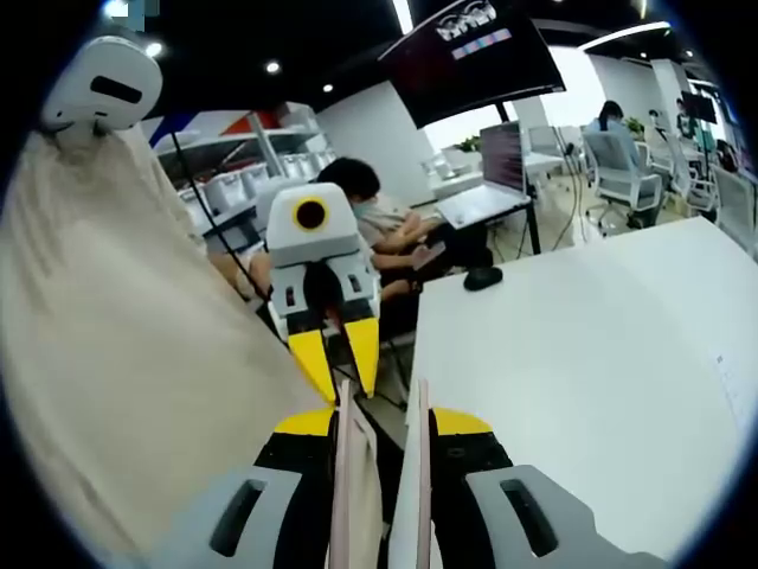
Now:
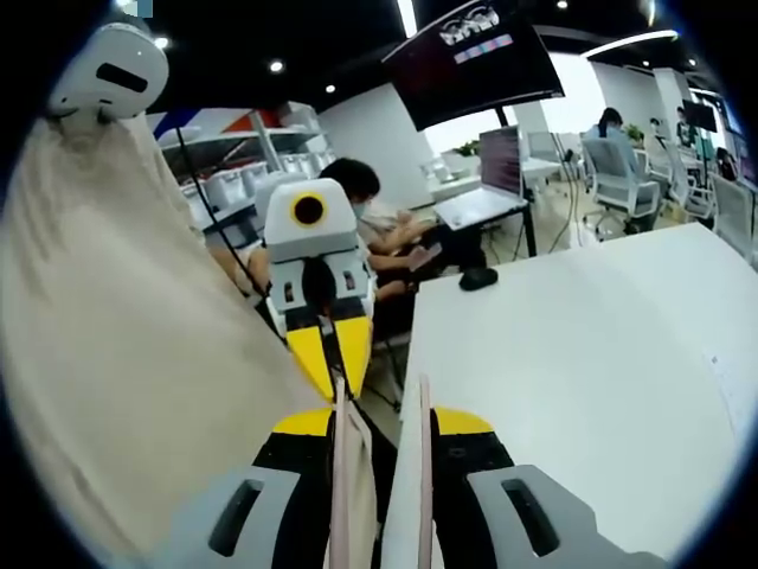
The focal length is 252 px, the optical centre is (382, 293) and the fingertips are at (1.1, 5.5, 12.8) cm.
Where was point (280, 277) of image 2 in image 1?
[281, 282]
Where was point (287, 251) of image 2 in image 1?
[289, 256]
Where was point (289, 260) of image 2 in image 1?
[291, 264]
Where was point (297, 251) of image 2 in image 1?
[300, 256]
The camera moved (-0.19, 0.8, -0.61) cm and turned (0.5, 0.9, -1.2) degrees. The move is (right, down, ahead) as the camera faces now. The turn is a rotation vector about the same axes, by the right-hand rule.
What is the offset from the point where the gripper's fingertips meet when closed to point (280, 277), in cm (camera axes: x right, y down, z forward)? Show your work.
Same point in image 1: (281, 282)
Lens distortion: small
With the camera's turn undone = (281, 282) rotated by (-0.5, -0.9, 1.2) degrees = (277, 282)
Disparity in y = 282 - 277 = 5 px, too small to triangulate
Estimated depth ≈ 18.2 cm
Right of the camera ≈ -7.9 cm
Down from the camera ≈ -1.2 cm
Offset = (right, down, depth) - fingertips = (-7.9, -1.2, 18.2) - (1.1, 5.5, 12.8) = (-9.0, -6.7, 5.4) cm
Between the fingers? no
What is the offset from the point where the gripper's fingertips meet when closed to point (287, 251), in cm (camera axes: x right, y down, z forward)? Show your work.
Same point in image 1: (289, 256)
Lens distortion: small
With the camera's turn undone = (289, 256) rotated by (-0.5, -0.9, 1.2) degrees = (285, 256)
Disparity in y = 256 - 251 = 5 px, too small to triangulate
Estimated depth ≈ 18.3 cm
Right of the camera ≈ -7.4 cm
Down from the camera ≈ -3.2 cm
Offset = (right, down, depth) - fingertips = (-7.4, -3.2, 18.3) - (1.1, 5.5, 12.8) = (-8.5, -8.7, 5.5) cm
Between the fingers? no
